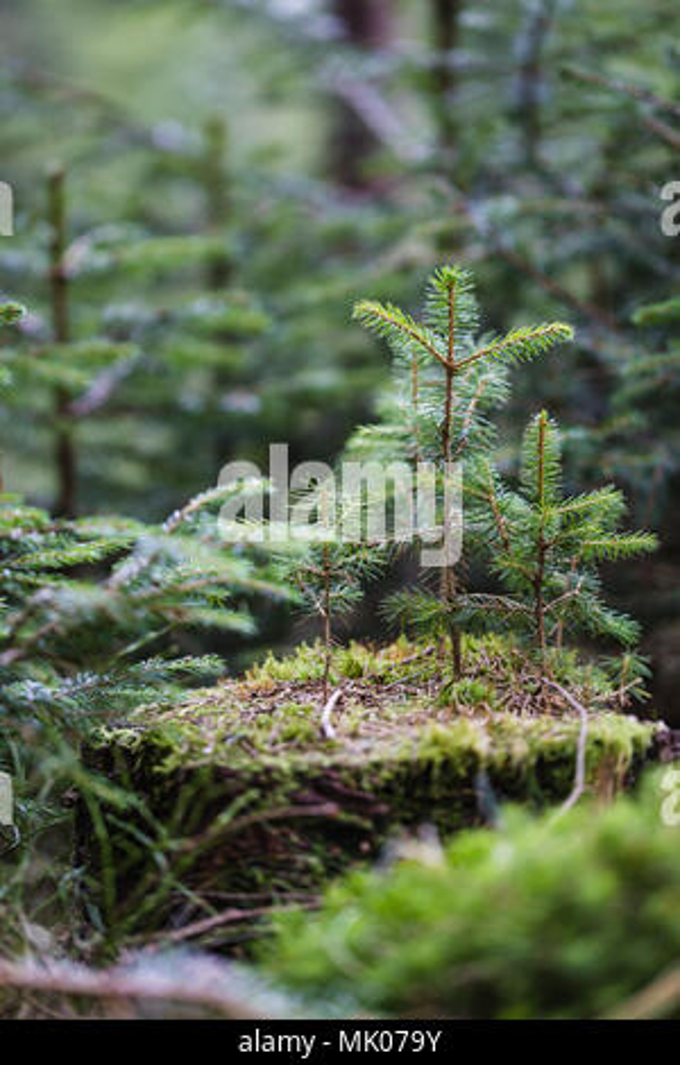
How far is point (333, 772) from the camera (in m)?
1.712
